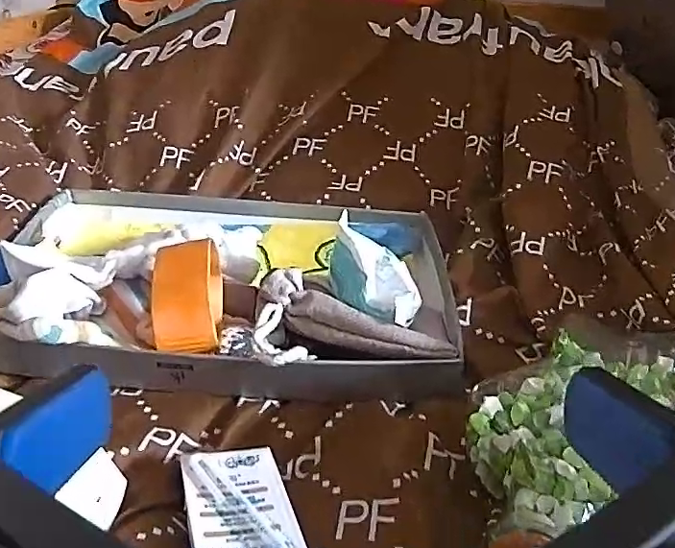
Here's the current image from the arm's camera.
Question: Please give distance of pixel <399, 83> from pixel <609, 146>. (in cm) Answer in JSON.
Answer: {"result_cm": 24.7}

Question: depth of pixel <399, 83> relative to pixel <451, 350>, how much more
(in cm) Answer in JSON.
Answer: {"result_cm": 34.7}

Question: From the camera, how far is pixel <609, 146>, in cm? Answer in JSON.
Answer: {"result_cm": 73.5}

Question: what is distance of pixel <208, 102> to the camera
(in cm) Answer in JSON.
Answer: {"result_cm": 76.9}

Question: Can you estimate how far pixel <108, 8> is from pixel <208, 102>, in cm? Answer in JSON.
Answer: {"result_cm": 48.2}

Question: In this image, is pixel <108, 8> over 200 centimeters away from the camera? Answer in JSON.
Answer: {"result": false}

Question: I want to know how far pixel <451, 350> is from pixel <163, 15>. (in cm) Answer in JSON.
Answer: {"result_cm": 81.4}

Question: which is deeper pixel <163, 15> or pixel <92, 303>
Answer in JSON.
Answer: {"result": "pixel <163, 15>"}

